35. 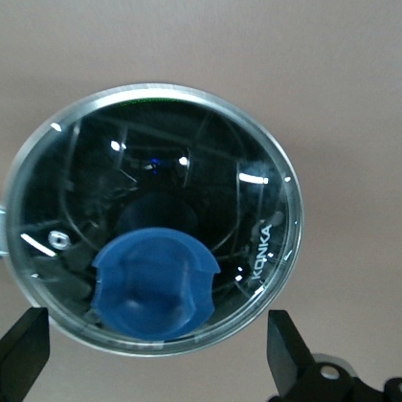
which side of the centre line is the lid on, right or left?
Left

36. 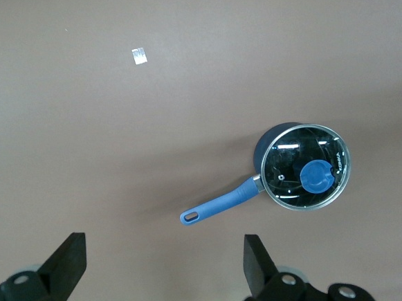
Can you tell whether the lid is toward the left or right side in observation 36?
Right

